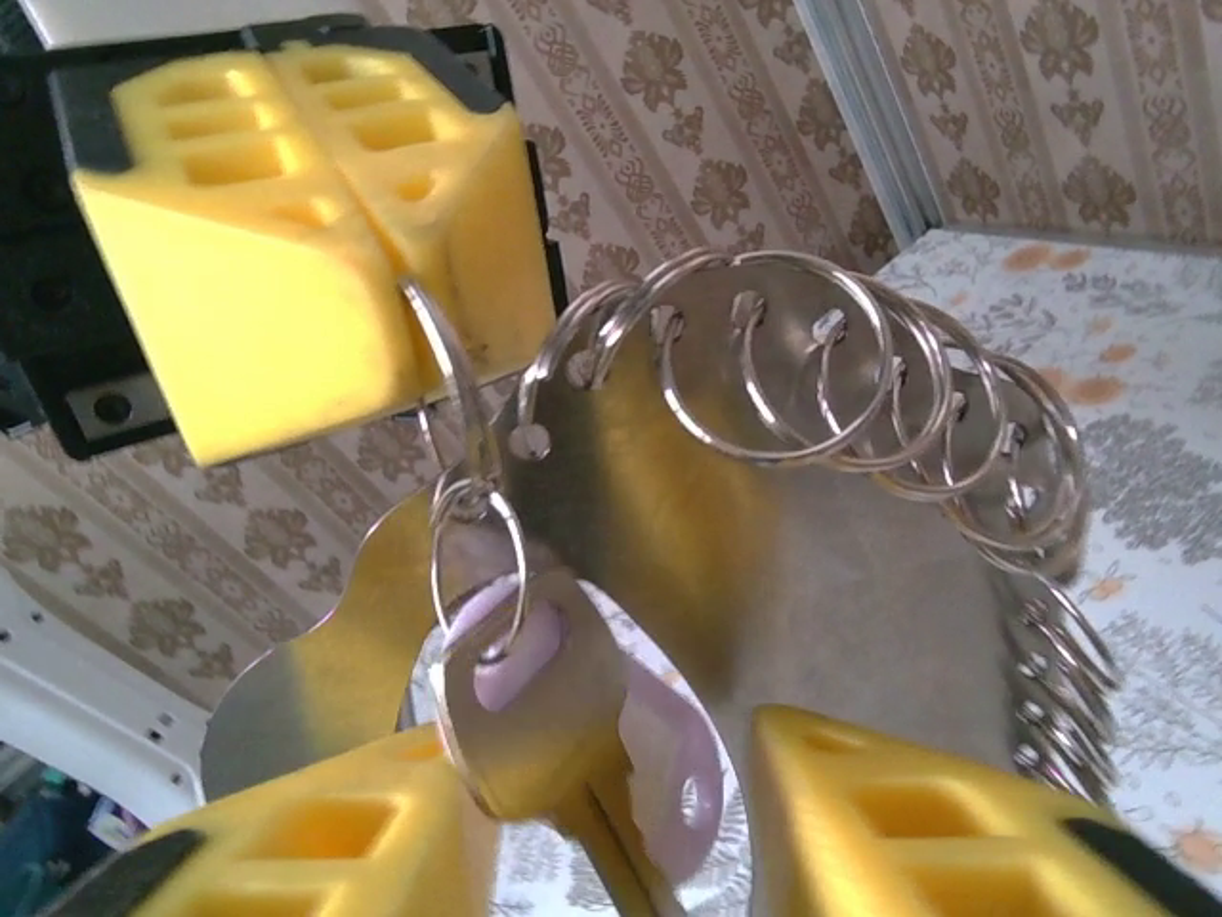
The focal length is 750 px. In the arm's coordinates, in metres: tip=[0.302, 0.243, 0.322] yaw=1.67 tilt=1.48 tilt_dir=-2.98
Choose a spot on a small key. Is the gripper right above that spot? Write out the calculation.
Small key: at (527, 721)
Going straight down, the gripper lands at: (626, 742)
Error right in the picture ≈ 0.000 m
Error up in the picture ≈ -0.010 m (measured in the arm's xy plane; from this camera angle, the point appears above the landing spot)
Picture right, in the arm's axes = (cos(yaw), sin(yaw)) = (cos(1.67), sin(1.67)) = (-0.099, 0.995)
Picture up, in the arm's axes = (-sin(yaw), cos(yaw)) = (-0.995, -0.099)
Move = error right × picture right + error up × picture up = 0.000 × (-0.099, 0.995) + (-0.010) × (-0.995, -0.099) = (0.010, 0.001) m
Goal = tip + move = (0.302, 0.243) + (0.010, 0.001) = (0.312, 0.244) m
Distance to move = √(0.010² + 0.001²) = 0.010 m
Lined up (within 0.02 m)? 0.010 < 0.02, so yes
